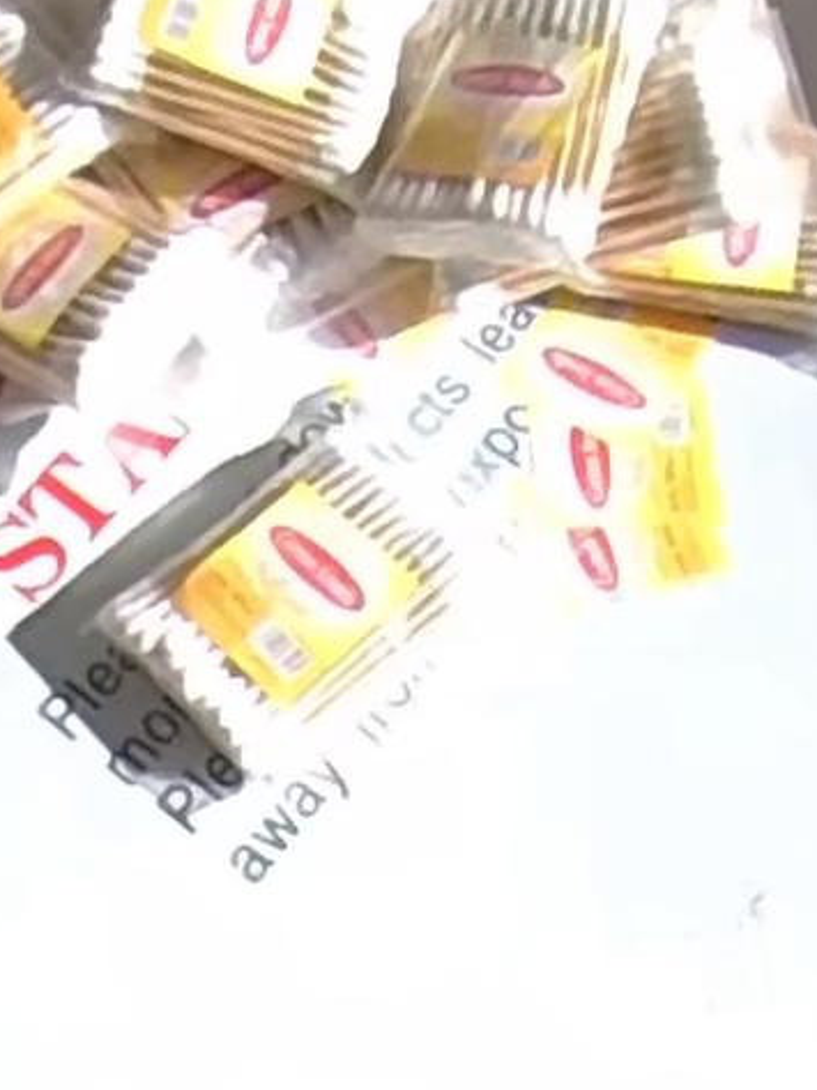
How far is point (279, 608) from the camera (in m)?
0.407
